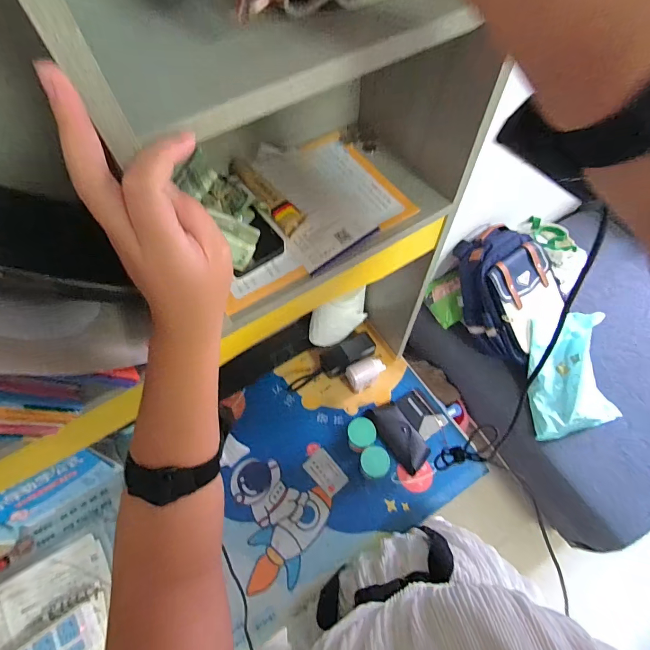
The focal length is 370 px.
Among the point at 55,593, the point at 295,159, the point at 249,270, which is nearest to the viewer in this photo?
the point at 249,270

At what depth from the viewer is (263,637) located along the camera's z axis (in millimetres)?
670

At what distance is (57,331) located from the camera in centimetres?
30.0

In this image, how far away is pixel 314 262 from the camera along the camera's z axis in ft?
1.373

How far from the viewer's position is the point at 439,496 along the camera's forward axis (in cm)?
77.8

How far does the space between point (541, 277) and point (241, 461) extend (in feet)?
3.330

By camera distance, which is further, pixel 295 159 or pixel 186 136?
pixel 295 159

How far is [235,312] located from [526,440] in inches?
44.08

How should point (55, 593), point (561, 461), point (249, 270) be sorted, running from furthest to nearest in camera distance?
point (561, 461), point (55, 593), point (249, 270)

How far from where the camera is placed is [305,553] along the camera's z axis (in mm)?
734

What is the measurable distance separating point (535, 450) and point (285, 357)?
844mm

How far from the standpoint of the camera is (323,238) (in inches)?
16.82

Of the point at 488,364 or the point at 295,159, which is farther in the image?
the point at 488,364

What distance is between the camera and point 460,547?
502 millimetres

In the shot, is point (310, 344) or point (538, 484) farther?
point (538, 484)

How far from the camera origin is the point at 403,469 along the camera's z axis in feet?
2.589

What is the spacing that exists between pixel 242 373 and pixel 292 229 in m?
0.518

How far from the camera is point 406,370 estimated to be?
899mm

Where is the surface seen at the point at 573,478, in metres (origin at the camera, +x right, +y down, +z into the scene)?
(0.721, 0.446, 1.087)

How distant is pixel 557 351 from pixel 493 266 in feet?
1.067

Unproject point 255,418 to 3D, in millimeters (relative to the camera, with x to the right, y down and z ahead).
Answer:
(-158, 213, 854)

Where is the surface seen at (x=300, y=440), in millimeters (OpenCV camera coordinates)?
(-54, 257, 835)

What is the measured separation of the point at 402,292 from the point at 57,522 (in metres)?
0.868
